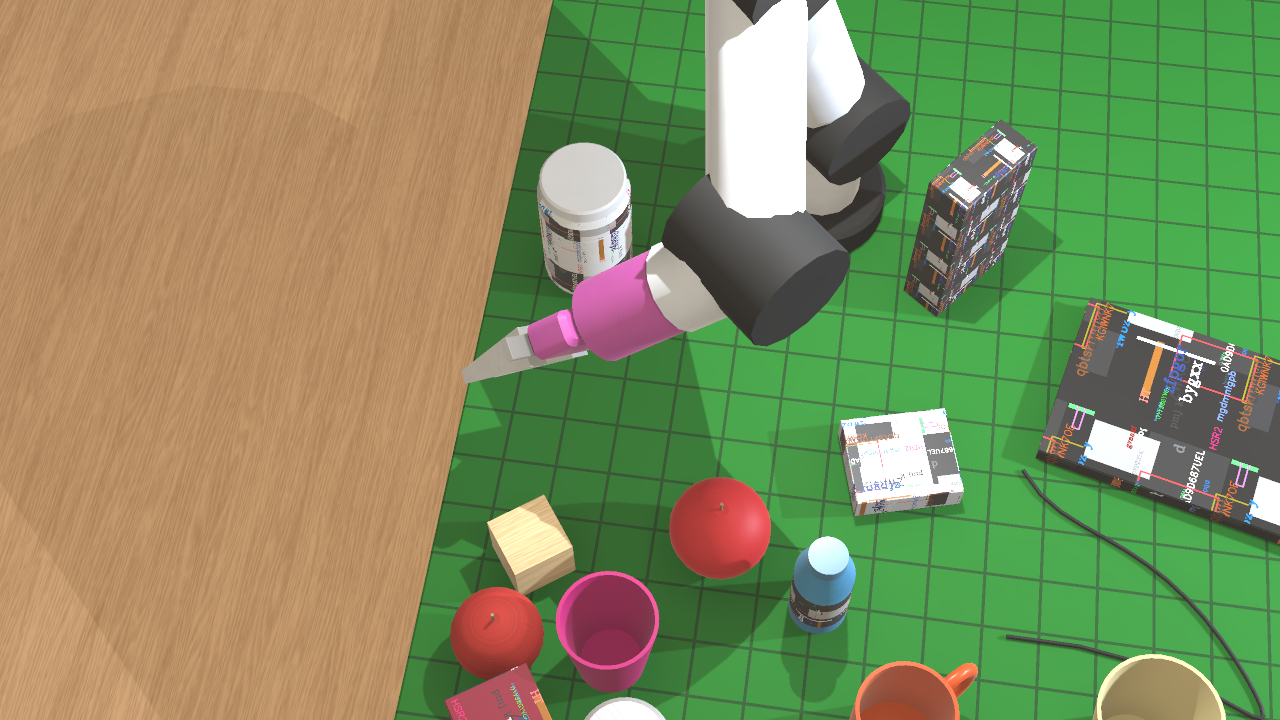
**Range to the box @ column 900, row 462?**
~4.5 feet.

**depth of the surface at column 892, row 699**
~4.3 feet.

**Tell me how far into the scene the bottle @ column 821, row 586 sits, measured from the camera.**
~4.2 feet.

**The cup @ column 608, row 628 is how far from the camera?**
~4.4 feet.

